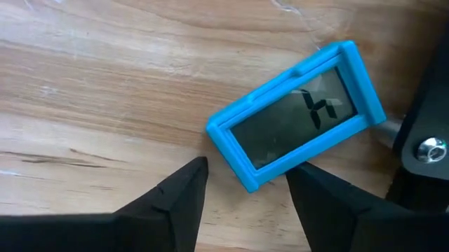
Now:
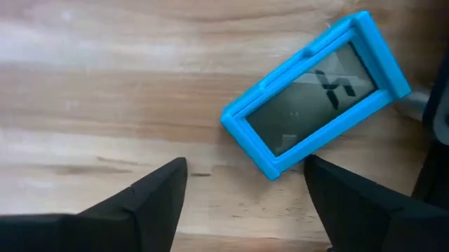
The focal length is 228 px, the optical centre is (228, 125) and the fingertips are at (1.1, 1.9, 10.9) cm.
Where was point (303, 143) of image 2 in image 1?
[284, 158]
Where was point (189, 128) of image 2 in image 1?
[171, 130]
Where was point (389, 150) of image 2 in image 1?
[359, 173]
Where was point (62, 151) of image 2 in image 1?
[32, 139]
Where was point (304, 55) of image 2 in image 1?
[293, 74]
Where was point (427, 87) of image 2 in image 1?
[400, 117]
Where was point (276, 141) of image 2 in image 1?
[258, 154]
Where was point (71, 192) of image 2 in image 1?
[36, 184]
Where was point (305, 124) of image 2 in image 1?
[288, 141]
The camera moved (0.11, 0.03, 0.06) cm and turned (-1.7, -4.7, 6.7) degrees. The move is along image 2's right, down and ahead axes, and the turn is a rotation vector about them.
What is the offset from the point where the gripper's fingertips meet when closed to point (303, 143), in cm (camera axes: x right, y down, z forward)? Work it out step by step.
In image 1: (284, 158)
Lens distortion: small
Without the rotation = (284, 158) rotated by (1.7, 4.7, -6.7) degrees = (307, 144)
Shift in x = 307 - 303 = 4 px, too small to triangulate
Depth ≈ 9.0 cm
Right of the camera = (x - centre x) * depth / focal length = (303 - 228) * 9.0 / 228 = 3.0 cm
Down from the camera = (y - centre y) * depth / focal length = (143 - 125) * 9.0 / 228 = 0.7 cm
From the fingertips = (right, down, depth) - fingertips = (3.0, 0.7, 9.0) - (1.1, 1.9, 10.9) = (1.9, -1.2, -1.9) cm
Is that point where the fingertips would close? maybe
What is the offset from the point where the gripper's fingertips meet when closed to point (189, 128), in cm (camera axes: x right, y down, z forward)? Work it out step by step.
In image 1: (171, 130)
Lens distortion: small
Without the rotation = (171, 130) rotated by (1.7, 4.7, -6.7) degrees = (191, 129)
Shift in x = 191 - 189 = 2 px, too small to triangulate
Depth ≈ 10.2 cm
Right of the camera = (x - centre x) * depth / focal length = (189 - 228) * 10.2 / 228 = -1.7 cm
Down from the camera = (y - centre y) * depth / focal length = (128 - 125) * 10.2 / 228 = 0.1 cm
From the fingertips = (right, down, depth) - fingertips = (-1.7, 0.1, 10.2) - (1.1, 1.9, 10.9) = (-2.8, -1.8, -0.7) cm
Is that point where the fingertips would close? no
